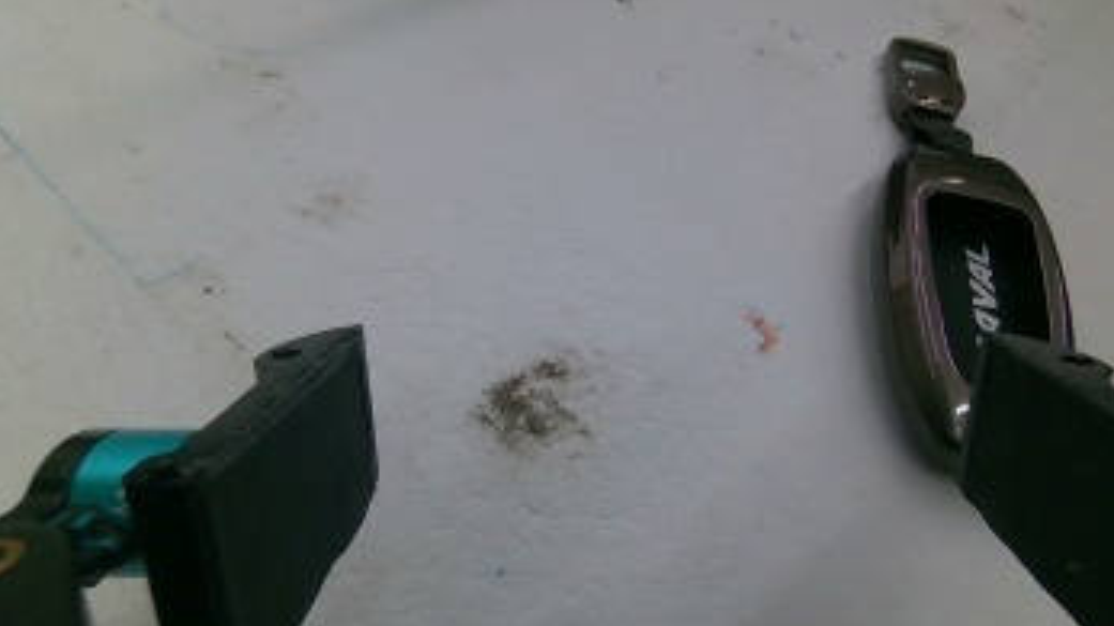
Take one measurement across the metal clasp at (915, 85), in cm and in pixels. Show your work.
Actual size: about 2.2 cm
Edges: (887, 85), (961, 85)
Size in the image = 961 - 887 = 74 px
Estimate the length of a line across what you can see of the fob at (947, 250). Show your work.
Actual size: about 3.9 cm
Edges: (882, 262), (1049, 234)
Size in the image = sqrt((1049 - 882)^2 + (262 - 234)^2) = 169 px
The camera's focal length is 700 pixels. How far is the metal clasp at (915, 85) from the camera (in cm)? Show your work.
Depth = focal length * actual size / size in the image = 700 * 2.2 / 74 = 20.8 cm
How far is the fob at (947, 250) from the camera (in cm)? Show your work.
Depth = focal length * actual size / size in the image = 700 * 3.9 / 169 = 16.2 cm
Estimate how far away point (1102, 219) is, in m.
0.196
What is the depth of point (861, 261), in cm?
17.8
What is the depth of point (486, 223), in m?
0.173
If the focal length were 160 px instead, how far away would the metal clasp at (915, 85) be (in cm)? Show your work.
Depth = focal length * actual size / size in the image = 160 * 2.2 / 74 = 4.8 cm
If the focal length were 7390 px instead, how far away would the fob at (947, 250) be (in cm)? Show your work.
Depth = focal length * actual size / size in the image = 7390 * 3.9 / 169 = 170.5 cm
